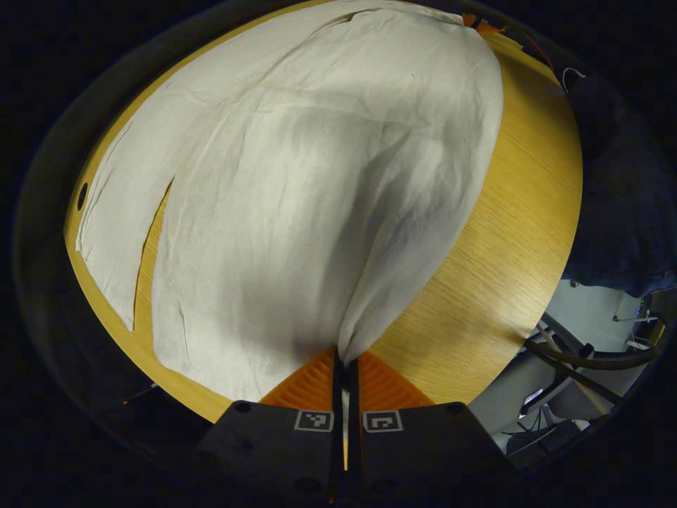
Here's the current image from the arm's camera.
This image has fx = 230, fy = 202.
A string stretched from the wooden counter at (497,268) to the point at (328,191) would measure 0.135 m.
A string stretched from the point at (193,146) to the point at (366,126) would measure 0.155 m.
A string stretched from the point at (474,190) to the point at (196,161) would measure 0.224 m.
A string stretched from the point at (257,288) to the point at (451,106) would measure 0.221 m.
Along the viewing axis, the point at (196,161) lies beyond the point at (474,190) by 0.022 m.
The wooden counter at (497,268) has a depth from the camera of 0.135 m.
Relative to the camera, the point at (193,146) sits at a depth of 0.154 m.
